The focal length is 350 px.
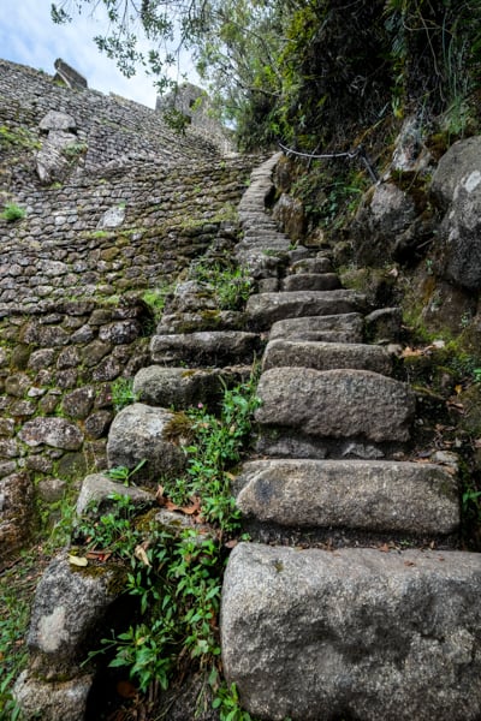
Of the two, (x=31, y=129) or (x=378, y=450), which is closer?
(x=378, y=450)

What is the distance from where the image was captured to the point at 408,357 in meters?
1.88

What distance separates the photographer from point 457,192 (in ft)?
6.07

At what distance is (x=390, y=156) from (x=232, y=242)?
1.87m

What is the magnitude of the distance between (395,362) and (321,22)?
319 centimetres

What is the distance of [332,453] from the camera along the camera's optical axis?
1.54 metres

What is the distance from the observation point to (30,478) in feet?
8.43

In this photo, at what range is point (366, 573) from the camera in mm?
1018

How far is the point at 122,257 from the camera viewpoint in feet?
14.9

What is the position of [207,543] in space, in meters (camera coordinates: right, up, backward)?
(-0.11, -0.62, -1.19)

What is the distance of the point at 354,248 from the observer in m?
2.90

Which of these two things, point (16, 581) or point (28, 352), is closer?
point (16, 581)

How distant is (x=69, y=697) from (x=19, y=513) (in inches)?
71.0

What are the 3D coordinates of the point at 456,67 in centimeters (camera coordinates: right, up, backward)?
(129, 174, -209)

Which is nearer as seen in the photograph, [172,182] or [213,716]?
[213,716]

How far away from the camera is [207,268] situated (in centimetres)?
382

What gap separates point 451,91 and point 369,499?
7.91 feet

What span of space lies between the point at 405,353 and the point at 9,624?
2.27 meters

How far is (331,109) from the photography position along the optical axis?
3643mm

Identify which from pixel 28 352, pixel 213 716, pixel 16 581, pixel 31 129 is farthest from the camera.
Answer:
pixel 31 129

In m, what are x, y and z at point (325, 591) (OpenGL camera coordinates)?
(0.23, -0.64, -0.97)

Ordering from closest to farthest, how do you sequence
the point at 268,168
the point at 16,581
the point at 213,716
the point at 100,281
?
the point at 213,716
the point at 16,581
the point at 100,281
the point at 268,168

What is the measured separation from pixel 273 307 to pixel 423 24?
195cm
